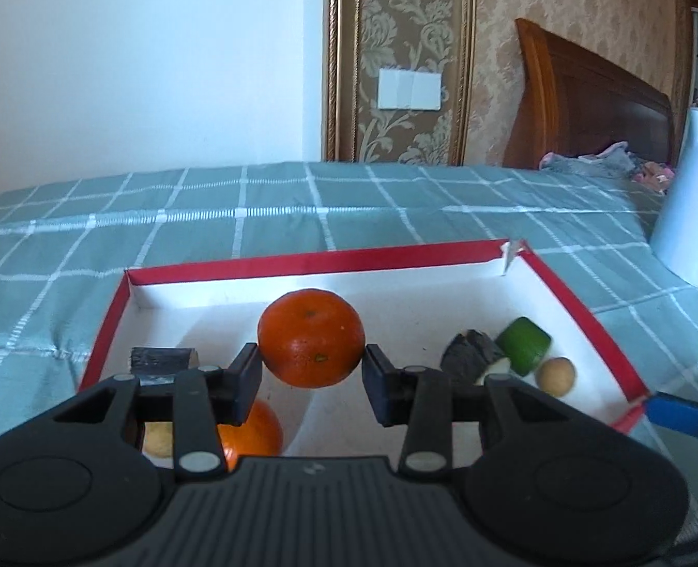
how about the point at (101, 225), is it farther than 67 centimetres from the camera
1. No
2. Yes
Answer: 1.
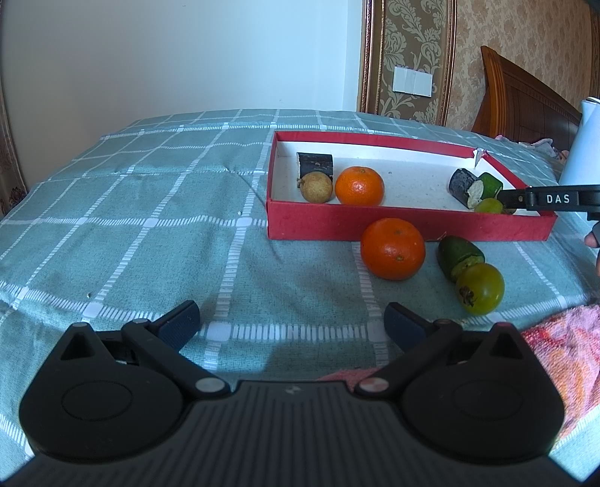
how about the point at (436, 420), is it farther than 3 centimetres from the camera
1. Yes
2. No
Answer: 1.
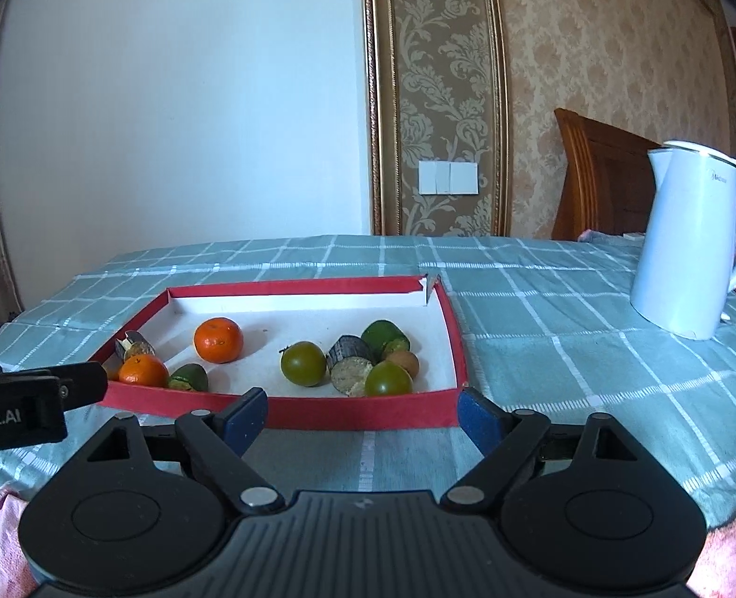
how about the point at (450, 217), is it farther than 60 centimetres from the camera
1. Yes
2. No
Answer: 1.
